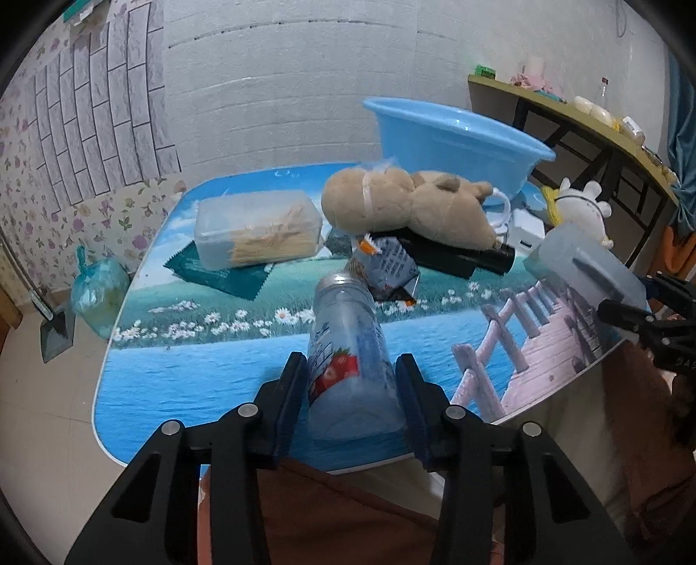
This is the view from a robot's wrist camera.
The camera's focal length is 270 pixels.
[request] What is the true 3D distance from point (121, 288) to point (212, 93)? Answer in millimetres. Write numbers in words.
[reply] Seven hundred forty-one millimetres
[request] Which is nearer in depth, point (440, 91) or point (348, 302)?
[reply] Point (348, 302)
[request] Please report the distance between the lens and point (212, 93). Answer in millimetres. Write numbers in words.
[reply] Four hundred ninety-eight millimetres
[request] Can you tell how far point (121, 288) is from the camera? Answer in millimetres. Write numbers in words.
[reply] Seven hundred twenty-one millimetres
[request] Which has the lower depth value, point (552, 409) or point (471, 450)?
[reply] Point (471, 450)
[request] Can you tell how far point (330, 116) is from the camera? Answer in millimetres. Write numbers in words.
[reply] Six hundred forty-one millimetres
[request] If I drew a straight line from point (552, 409) to point (330, 116), how long would it be? Answer in millimetres. Write numbers in words.
[reply] Seven hundred ninety-four millimetres
